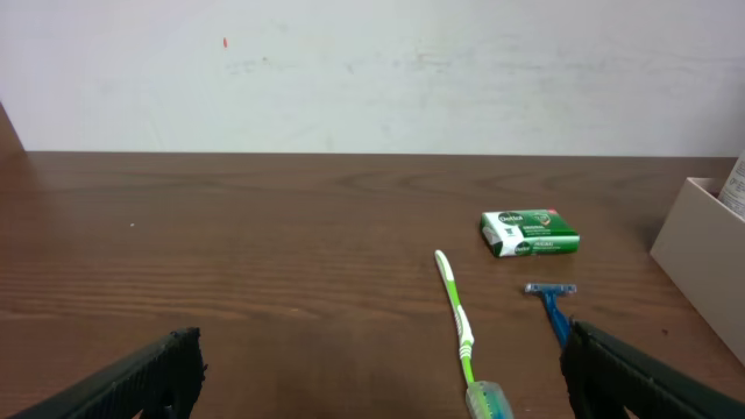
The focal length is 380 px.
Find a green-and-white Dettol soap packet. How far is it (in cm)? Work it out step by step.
Pixel: (531, 232)
Edge pixels: (484, 235), (573, 229)
Size in pixels = √((573 - 484)² + (235 - 229)²) = 89 px
Physical size ≈ 9.3 cm
Depth = focal length × physical size / size in pixels = 380 × 9.3 / 89 = 39.7 cm
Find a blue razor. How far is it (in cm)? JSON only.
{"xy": [550, 291], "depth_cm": 33.9}
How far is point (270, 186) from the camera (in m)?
0.52
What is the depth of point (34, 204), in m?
0.47
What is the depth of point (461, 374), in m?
0.28
